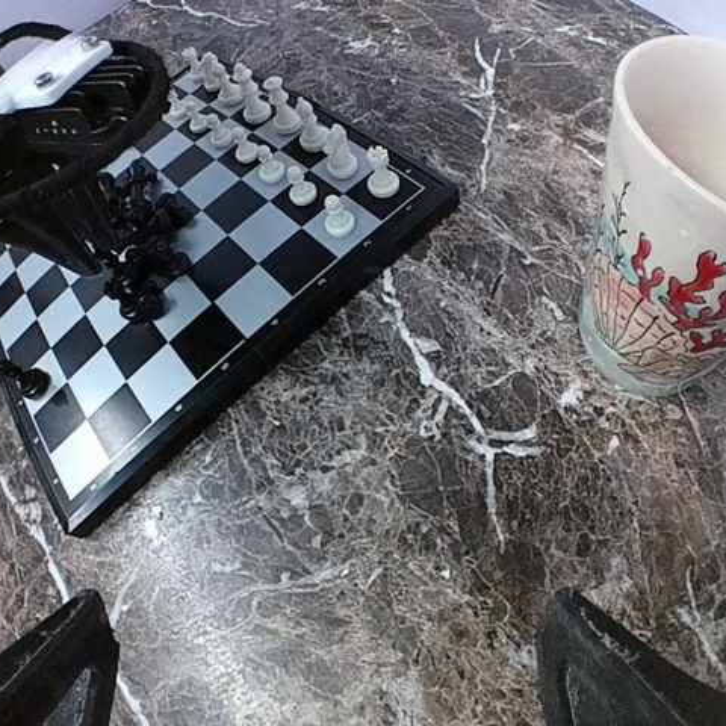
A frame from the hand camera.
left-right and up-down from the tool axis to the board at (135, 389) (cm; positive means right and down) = [-10.2, +3.9]
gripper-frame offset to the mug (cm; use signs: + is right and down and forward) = [+10.3, -6.8, +5.3]
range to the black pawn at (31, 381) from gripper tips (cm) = 25.4
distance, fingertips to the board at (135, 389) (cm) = 20.2
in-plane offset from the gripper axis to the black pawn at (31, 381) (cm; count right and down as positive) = [-17.5, +4.0]
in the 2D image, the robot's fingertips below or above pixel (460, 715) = above
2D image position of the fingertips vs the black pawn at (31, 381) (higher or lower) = lower
